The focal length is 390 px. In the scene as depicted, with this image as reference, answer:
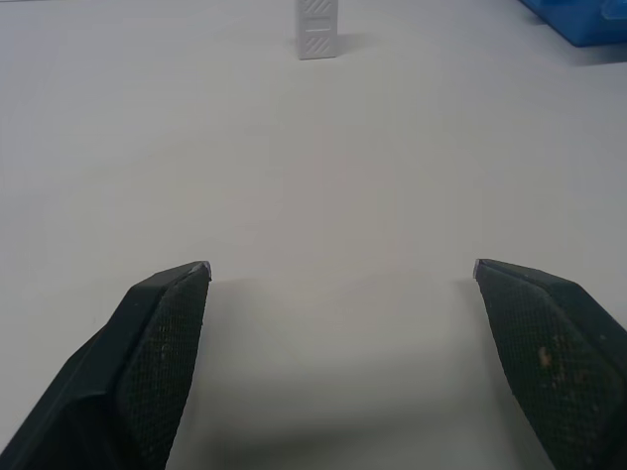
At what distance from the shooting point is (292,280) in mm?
112

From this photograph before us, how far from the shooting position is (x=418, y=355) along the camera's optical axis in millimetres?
98

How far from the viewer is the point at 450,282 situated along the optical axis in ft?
0.365

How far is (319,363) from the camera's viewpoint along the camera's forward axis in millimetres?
97

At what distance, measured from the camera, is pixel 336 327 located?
10.3 centimetres

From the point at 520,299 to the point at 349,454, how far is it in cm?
4.9

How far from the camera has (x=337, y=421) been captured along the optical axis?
89 mm

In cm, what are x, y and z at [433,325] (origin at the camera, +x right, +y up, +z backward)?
(3.2, -2.4, -10.3)

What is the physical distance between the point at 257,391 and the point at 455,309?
5.6 cm

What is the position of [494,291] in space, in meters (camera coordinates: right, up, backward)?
(0.042, -0.013, -0.089)

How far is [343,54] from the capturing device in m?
0.214

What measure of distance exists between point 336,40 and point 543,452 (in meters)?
0.198

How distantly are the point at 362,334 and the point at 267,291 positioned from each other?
29 mm

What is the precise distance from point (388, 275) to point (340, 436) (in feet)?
0.149

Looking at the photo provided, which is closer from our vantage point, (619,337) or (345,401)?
(619,337)

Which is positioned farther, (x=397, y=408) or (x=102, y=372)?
(x=397, y=408)

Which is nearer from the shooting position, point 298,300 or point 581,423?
point 581,423

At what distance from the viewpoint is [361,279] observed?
113 millimetres

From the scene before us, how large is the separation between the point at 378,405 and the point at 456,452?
19 mm

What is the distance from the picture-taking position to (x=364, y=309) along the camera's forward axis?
0.107 meters

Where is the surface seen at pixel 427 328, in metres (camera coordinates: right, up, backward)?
(0.030, -0.025, -0.103)
